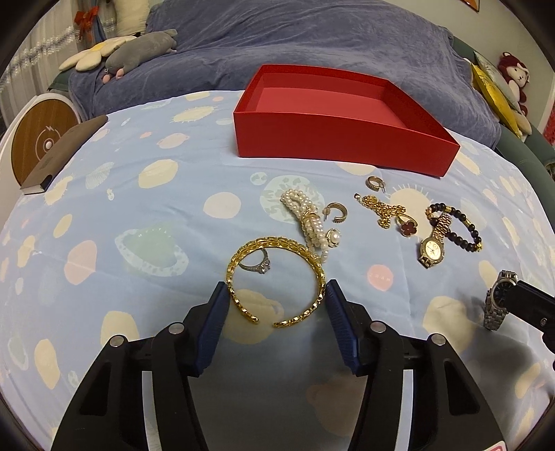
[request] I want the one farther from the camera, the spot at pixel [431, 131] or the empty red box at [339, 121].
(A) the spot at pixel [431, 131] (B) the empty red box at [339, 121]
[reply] (A)
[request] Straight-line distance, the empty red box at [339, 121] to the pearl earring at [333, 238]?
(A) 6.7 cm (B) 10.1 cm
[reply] (B)
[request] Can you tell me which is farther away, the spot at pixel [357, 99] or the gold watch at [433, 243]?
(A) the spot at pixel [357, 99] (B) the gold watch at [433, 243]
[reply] (A)
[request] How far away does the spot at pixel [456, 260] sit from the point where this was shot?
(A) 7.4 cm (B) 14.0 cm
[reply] (B)
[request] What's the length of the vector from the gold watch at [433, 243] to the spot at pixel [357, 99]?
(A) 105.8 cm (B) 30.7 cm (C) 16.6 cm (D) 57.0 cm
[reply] (B)
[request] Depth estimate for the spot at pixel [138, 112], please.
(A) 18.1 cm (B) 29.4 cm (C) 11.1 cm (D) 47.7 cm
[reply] (B)
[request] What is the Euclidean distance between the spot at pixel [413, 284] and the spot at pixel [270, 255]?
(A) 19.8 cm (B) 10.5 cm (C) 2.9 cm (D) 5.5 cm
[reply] (B)
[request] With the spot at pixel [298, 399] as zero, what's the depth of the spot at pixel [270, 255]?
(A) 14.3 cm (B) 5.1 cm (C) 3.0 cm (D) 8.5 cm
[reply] (B)
